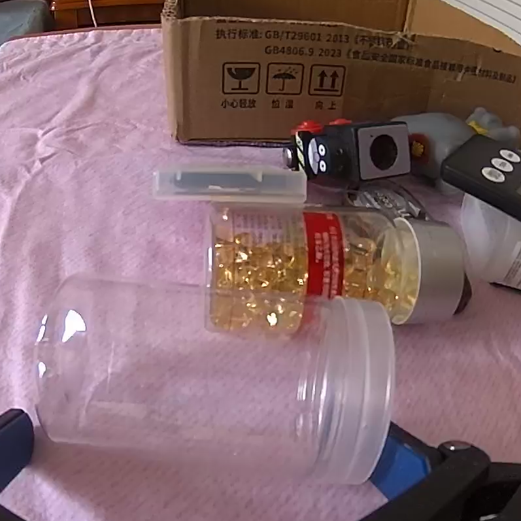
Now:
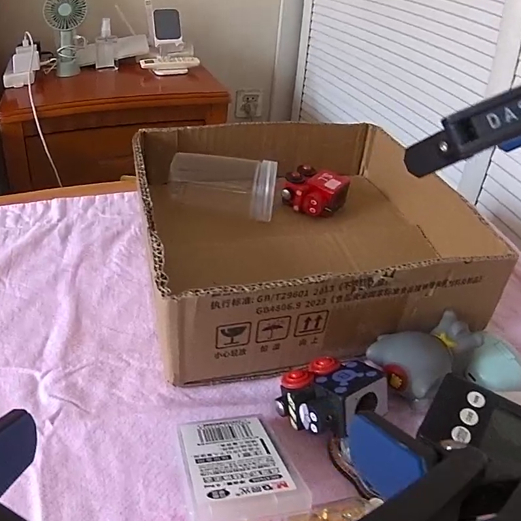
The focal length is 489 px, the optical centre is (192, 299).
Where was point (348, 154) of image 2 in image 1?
[391, 14]
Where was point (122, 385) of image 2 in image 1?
[124, 141]
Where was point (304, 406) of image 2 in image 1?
[313, 142]
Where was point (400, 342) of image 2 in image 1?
[425, 118]
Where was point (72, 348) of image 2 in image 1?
[80, 115]
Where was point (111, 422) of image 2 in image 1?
[104, 163]
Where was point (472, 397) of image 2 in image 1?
[505, 153]
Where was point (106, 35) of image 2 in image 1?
out of view
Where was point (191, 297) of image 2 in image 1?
[196, 20]
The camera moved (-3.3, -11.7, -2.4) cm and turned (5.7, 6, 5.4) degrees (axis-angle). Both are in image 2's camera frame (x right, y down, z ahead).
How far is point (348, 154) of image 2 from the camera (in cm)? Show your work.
In image 1: (391, 14)
Lens distortion: too large to triangulate
Depth ≈ 49.2 cm
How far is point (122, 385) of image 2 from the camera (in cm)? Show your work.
In image 1: (124, 141)
Lens distortion: too large to triangulate
Depth ≈ 30.6 cm
